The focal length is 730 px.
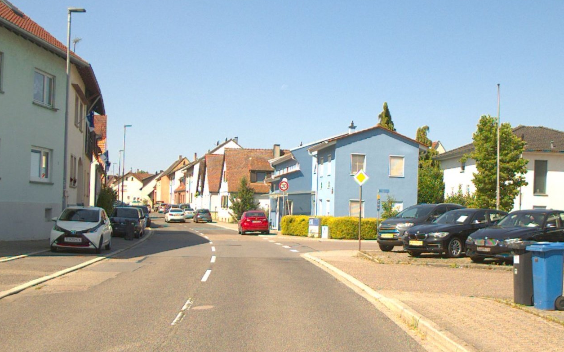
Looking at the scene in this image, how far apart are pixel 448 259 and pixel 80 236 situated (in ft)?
38.3

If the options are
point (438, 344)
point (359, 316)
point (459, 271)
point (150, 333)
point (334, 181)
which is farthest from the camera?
point (334, 181)

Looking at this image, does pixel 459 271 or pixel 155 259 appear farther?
pixel 155 259

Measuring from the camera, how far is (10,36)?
1024 inches

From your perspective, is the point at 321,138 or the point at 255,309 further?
the point at 321,138

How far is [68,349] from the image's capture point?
313 inches

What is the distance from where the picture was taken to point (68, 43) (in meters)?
27.3

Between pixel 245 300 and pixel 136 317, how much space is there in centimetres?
234

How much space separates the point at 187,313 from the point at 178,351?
2.97 metres

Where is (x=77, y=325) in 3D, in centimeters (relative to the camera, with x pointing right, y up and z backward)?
(-272, -190, -962)

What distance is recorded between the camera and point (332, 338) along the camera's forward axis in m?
8.59

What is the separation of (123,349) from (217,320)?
2.16 metres

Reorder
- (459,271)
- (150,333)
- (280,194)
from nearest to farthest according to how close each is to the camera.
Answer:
(150,333) < (459,271) < (280,194)

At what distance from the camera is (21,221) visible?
2694cm

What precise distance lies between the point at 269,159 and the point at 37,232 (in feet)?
136

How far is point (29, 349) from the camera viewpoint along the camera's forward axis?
7.96 m

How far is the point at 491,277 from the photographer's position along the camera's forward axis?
15901mm

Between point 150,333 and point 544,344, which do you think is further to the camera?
point 150,333

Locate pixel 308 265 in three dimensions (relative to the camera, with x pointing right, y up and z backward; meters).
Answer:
(0.73, -2.35, -19.96)

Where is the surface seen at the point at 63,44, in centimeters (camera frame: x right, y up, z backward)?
(-934, 533, -3143)

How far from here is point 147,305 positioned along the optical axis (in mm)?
11633

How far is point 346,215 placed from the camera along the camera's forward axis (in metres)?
45.4

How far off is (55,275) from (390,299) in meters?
8.23
